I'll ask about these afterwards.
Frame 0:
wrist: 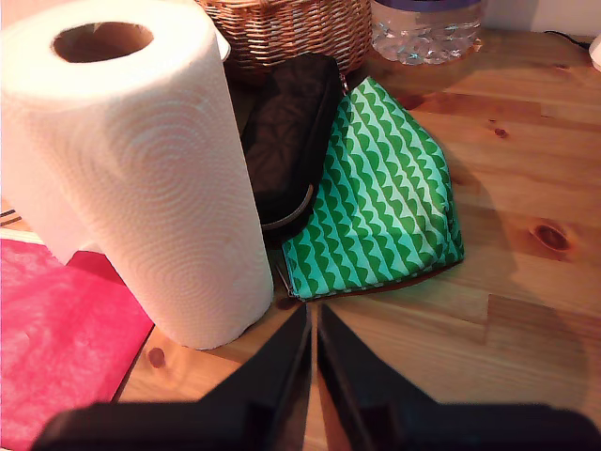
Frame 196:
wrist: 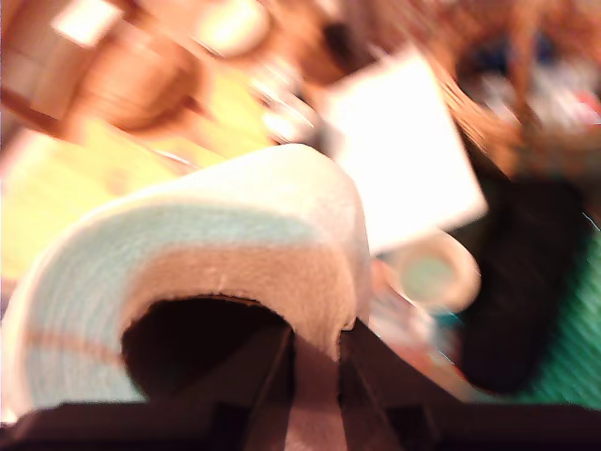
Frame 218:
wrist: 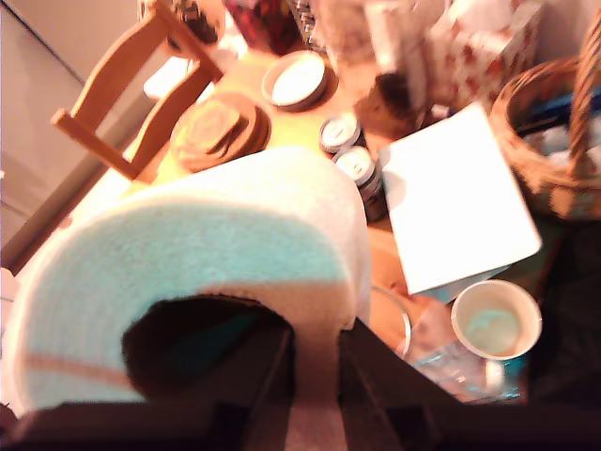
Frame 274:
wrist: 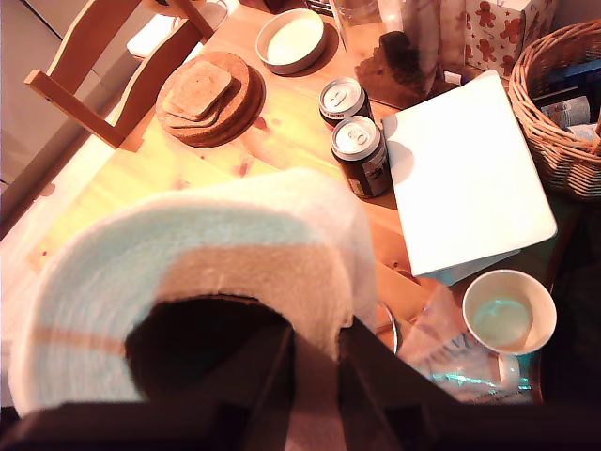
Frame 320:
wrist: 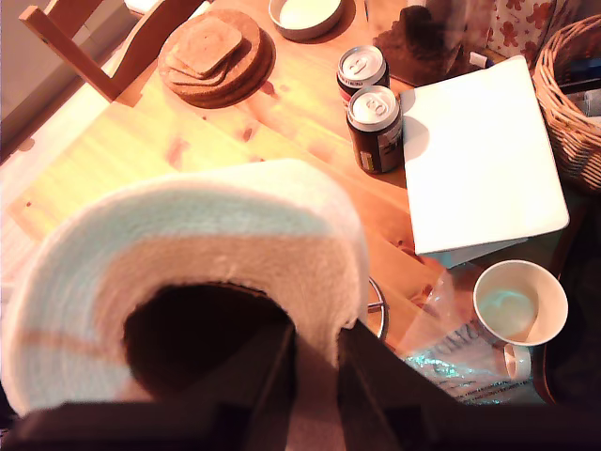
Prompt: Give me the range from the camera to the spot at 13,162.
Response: 1971 mm

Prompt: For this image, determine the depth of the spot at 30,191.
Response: 731 mm

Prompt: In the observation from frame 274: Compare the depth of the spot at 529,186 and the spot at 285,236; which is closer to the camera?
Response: The spot at 285,236

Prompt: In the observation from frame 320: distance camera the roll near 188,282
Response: 110 mm

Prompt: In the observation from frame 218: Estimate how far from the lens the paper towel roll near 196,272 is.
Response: 109 mm

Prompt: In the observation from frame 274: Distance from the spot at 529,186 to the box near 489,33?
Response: 244 mm

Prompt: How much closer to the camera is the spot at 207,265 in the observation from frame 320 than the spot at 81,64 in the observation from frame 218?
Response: 1803 mm

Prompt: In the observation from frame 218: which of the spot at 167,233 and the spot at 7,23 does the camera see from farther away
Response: The spot at 7,23

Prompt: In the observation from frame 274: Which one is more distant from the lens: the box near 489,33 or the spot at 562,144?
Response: The box near 489,33

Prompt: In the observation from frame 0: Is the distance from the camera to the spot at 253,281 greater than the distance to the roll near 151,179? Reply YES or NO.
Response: YES

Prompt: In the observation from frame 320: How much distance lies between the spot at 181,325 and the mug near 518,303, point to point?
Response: 432 mm

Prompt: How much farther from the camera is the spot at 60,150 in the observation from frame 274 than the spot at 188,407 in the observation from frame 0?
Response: 2067 mm

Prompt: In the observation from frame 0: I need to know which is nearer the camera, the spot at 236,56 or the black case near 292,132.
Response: The black case near 292,132

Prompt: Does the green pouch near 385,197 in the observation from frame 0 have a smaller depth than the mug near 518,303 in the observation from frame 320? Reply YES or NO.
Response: YES

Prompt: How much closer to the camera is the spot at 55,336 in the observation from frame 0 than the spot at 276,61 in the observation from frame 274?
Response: 426 mm

